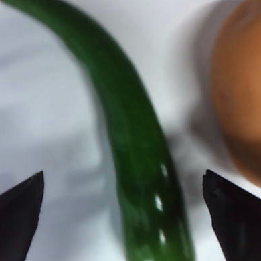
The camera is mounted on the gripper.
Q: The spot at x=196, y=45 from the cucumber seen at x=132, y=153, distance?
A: About 77 mm.
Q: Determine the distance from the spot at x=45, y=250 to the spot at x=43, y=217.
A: About 16 mm.
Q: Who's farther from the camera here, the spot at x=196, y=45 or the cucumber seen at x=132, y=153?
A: The spot at x=196, y=45.
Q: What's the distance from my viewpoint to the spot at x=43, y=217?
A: About 157 mm.
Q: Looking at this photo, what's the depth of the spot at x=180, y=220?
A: About 130 mm.
